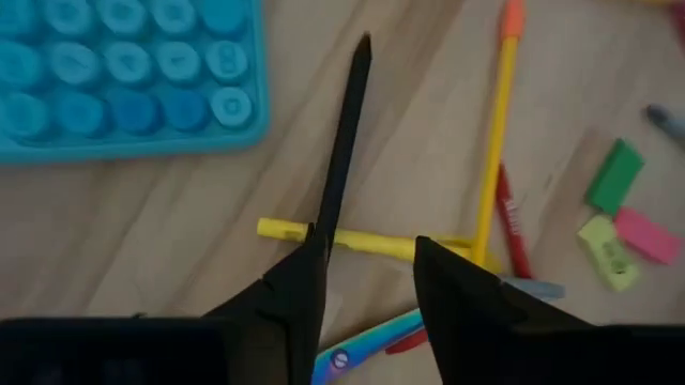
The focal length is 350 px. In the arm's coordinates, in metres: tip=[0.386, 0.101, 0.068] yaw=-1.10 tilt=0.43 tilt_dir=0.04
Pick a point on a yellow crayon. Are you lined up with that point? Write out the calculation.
Yellow crayon: at (368, 245)
Spot straight below the gripper: (337, 238)
Gap right in the image ≈ 0.017 m
Gap up in the image ≈ -0.004 m
Image right, in the arm's axes = (cos(yaw), sin(yaw)) = (cos(-1.10), sin(-1.10)) = (0.454, -0.891)
Image up, in the arm's axes = (-sin(yaw), cos(yaw)) = (0.891, 0.454)
Move = gap right × image right + gap up × image up = 0.017 × (0.454, -0.891) + (-0.004) × (0.891, 0.454) = (0.004, -0.017) m
Target = tip + move = (0.386, 0.101) + (0.004, -0.017) = (0.390, 0.084) m
Distance to move = √(0.004² + (-0.017)²) = 0.017 m
Lined up (within 0.02 m)? 0.017 < 0.02, so yes
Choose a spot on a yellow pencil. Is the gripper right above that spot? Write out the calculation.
Yellow pencil: at (495, 127)
Spot straight below the gripper: (337, 238)
Gap right in the image ≈ 0.087 m
Gap up in the image ≈ 0.060 m
Image right, in the arm's axes = (cos(yaw), sin(yaw)) = (cos(-1.10), sin(-1.10)) = (0.454, -0.891)
Image up, in the arm's axes = (-sin(yaw), cos(yaw)) = (0.891, 0.454)
Move = gap right × image right + gap up × image up = 0.087 × (0.454, -0.891) + 0.060 × (0.891, 0.454) = (0.093, -0.050) m
Target = tip + move = (0.386, 0.101) + (0.093, -0.050) = (0.479, 0.051) m
Distance to move = √(0.093² + (-0.050)²) = 0.106 m
Lined up (within 0.02 m)? 0.106 ≥ 0.02, so no
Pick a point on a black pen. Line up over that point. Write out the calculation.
Black pen: at (345, 150)
Spot straight below the gripper: (337, 238)
Gap right in the image ≈ 0.003 m
Gap up in the image ≈ 0.045 m
Image right, in the arm's axes = (cos(yaw), sin(yaw)) = (cos(-1.10), sin(-1.10)) = (0.454, -0.891)
Image up, in the arm's axes = (-sin(yaw), cos(yaw)) = (0.891, 0.454)
Move = gap right × image right + gap up × image up = 0.003 × (0.454, -0.891) + 0.045 × (0.891, 0.454) = (0.041, 0.018) m
Target = tip + move = (0.386, 0.101) + (0.041, 0.018) = (0.427, 0.119) m
Distance to move = √(0.041² + 0.018²) = 0.045 m
Lined up already (within 0.02 m)? 0.045 ≥ 0.02, so no
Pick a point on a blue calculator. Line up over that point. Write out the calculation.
Blue calculator: at (127, 74)
Spot straight below the gripper: (337, 238)
Gap right in the image ≈ -0.090 m
Gap up in the image ≈ 0.070 m
Image right, in the arm's axes = (cos(yaw), sin(yaw)) = (cos(-1.10), sin(-1.10)) = (0.454, -0.891)
Image up, in the arm's axes = (-sin(yaw), cos(yaw)) = (0.891, 0.454)
Move = gap right × image right + gap up × image up = -0.090 × (0.454, -0.891) + 0.070 × (0.891, 0.454) = (0.022, 0.112) m
Target = tip + move = (0.386, 0.101) + (0.022, 0.112) = (0.408, 0.213) m
Distance to move = √(0.022² + 0.112²) = 0.114 m
Lined up already (within 0.02 m)? 0.114 ≥ 0.02, so no
